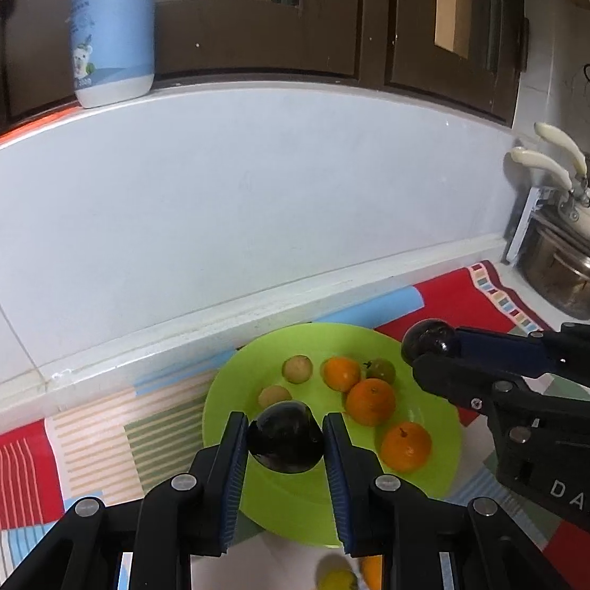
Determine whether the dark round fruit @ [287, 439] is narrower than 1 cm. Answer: no
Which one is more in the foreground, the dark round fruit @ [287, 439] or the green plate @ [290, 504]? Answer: The dark round fruit is nearer the lens.
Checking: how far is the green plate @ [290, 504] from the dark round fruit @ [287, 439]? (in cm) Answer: roughly 13.5 cm
